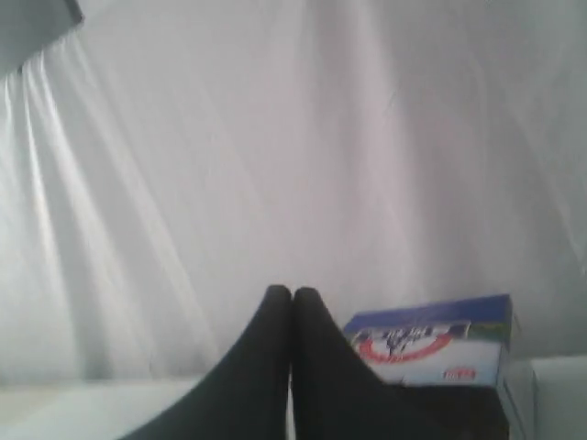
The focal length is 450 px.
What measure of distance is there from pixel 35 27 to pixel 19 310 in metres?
0.598

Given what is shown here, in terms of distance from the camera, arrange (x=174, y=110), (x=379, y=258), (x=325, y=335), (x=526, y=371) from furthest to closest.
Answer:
(x=174, y=110) → (x=379, y=258) → (x=526, y=371) → (x=325, y=335)

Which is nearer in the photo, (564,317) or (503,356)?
(503,356)

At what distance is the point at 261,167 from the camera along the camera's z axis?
0.712m

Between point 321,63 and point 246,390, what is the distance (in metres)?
0.615

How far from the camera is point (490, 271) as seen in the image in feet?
2.056

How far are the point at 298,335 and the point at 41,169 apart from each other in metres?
0.936

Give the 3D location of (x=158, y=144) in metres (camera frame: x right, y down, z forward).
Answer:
(-0.231, -0.098, 0.780)

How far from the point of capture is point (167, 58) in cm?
73.7

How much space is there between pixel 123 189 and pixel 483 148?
0.608m

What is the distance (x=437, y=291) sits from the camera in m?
0.657

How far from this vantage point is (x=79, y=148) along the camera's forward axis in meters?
0.848

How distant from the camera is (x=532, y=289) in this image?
0.617 meters

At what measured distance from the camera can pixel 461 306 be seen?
0.602 m

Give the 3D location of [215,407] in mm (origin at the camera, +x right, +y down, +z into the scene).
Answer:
(-11, 30, 66)

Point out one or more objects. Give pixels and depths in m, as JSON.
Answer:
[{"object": "white curtain", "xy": [183, 166], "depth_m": 0.769}]

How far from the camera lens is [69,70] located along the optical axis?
820 mm

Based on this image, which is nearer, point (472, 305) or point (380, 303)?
point (472, 305)
